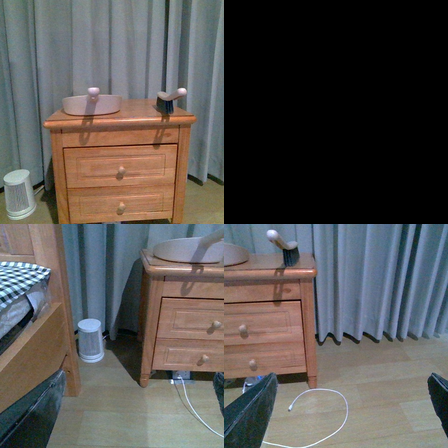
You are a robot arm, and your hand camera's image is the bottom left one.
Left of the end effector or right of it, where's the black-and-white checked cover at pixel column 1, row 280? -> left
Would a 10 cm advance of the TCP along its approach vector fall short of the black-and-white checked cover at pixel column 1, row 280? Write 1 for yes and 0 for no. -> 1
